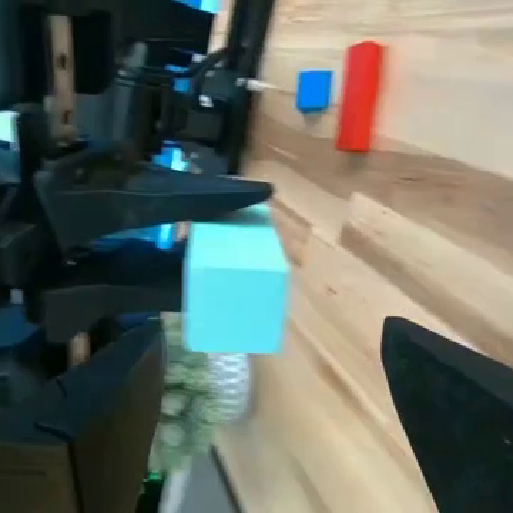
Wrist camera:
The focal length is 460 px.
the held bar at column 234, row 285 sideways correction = Left: 0.011 meters
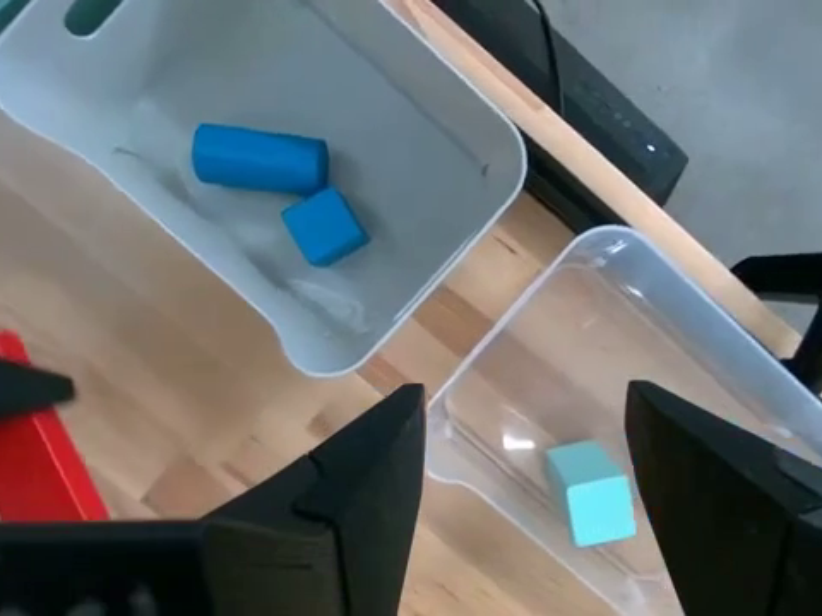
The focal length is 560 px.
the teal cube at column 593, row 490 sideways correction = Right: 0.042 meters
